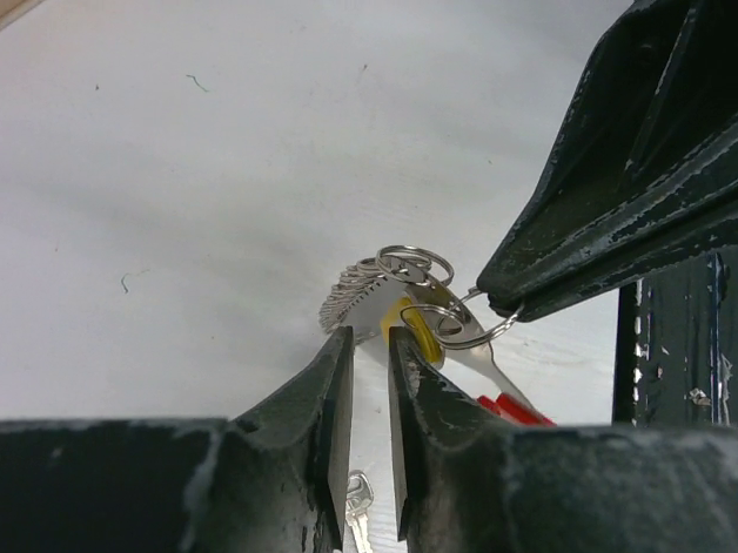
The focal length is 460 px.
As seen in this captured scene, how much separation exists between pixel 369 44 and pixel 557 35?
6.07 inches

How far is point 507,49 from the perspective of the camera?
34.3 centimetres

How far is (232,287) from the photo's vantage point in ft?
0.871

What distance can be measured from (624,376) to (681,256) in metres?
0.246

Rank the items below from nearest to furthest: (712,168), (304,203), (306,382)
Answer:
(712,168) → (306,382) → (304,203)

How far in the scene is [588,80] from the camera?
11.1cm

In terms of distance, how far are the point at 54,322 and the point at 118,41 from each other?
17.8 cm

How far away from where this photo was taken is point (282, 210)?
282mm

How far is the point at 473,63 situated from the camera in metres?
0.334

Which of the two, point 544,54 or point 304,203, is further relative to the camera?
point 544,54

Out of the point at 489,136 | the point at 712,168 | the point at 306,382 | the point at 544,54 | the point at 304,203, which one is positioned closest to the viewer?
the point at 712,168

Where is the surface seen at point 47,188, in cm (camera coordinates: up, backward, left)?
(5.0, -26.0, 18.2)

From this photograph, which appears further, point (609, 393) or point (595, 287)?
point (609, 393)

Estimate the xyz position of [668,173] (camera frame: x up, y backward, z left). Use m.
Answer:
(0.019, -0.082, -0.054)

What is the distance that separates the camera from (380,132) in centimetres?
30.7

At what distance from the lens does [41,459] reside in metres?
0.032

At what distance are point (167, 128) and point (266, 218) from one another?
0.083 meters

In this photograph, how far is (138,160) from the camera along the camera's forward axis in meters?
0.273

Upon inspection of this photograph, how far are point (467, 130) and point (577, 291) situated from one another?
248 millimetres

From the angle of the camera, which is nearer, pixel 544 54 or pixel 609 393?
pixel 609 393

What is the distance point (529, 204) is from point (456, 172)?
20.6cm

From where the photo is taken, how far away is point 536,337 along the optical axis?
29.2 centimetres

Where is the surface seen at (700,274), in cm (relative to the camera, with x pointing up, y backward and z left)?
(0.2, -32.3, -23.9)
